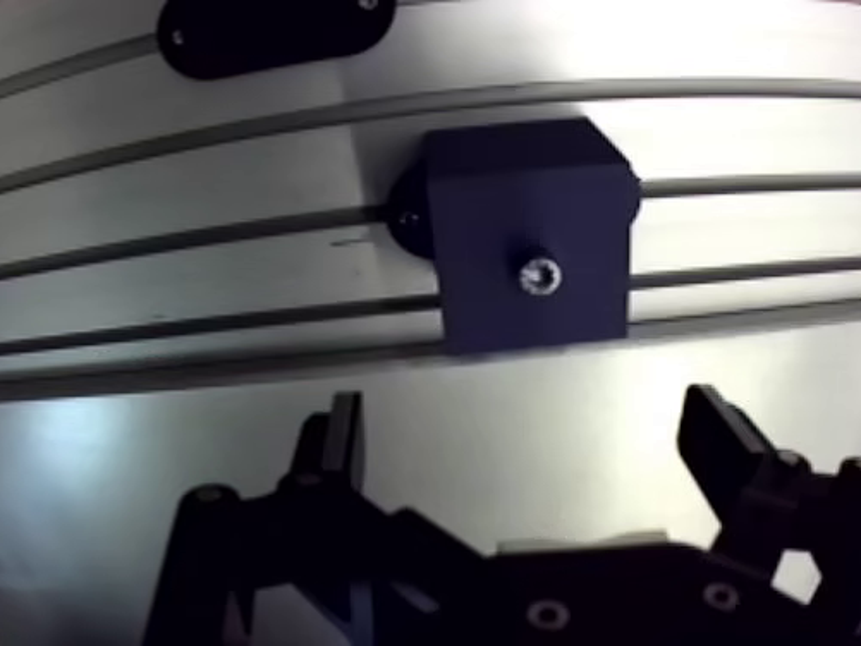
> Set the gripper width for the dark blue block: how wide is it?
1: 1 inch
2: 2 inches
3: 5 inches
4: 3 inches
4
